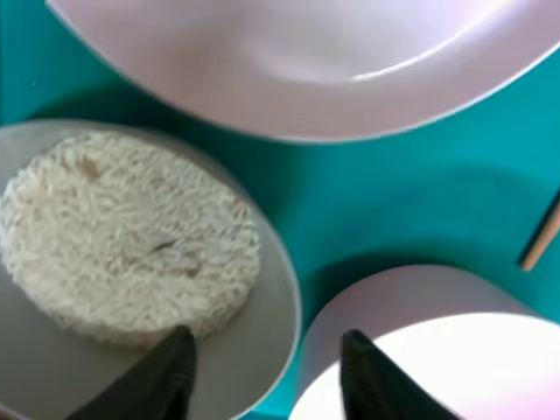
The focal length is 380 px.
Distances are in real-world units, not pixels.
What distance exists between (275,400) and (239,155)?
135mm

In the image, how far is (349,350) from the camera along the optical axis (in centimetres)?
8.8

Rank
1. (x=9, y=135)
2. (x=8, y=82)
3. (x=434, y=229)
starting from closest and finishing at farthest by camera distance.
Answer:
(x=9, y=135), (x=8, y=82), (x=434, y=229)

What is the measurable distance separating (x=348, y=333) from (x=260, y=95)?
7.7cm

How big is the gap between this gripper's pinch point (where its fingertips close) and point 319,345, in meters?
0.059

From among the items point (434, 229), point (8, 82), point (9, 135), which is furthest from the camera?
point (434, 229)

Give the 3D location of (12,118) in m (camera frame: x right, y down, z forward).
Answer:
(-0.097, -0.033, 0.134)

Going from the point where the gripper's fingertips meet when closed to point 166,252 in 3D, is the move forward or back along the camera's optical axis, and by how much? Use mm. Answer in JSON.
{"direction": "forward", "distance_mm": 44}

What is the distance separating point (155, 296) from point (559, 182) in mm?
167

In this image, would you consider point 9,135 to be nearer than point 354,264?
Yes

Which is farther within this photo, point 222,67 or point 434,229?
point 434,229

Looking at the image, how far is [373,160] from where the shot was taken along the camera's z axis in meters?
0.146

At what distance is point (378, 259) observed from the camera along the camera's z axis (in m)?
0.165

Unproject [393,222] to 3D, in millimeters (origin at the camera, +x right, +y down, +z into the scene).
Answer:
(47, 5, 157)

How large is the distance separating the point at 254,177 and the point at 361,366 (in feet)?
0.285

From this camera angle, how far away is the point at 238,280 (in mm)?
148

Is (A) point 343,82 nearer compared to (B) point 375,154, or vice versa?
(A) point 343,82

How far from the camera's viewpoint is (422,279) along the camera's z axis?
149 mm

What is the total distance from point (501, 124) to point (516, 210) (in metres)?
0.039

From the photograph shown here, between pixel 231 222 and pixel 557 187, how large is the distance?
0.130 m

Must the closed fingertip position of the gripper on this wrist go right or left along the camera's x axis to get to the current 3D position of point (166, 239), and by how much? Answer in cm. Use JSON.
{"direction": "left", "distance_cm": 3.8}

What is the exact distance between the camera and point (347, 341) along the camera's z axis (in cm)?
9.0

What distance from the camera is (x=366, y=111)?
0.401 ft

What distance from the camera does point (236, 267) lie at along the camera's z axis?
0.475 feet

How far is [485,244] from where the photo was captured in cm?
16.3

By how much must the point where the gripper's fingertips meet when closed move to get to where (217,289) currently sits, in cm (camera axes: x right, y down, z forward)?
(-2.1, -0.2, 5.5)

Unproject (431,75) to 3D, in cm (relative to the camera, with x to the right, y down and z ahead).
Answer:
(4.9, -4.3, 12.3)
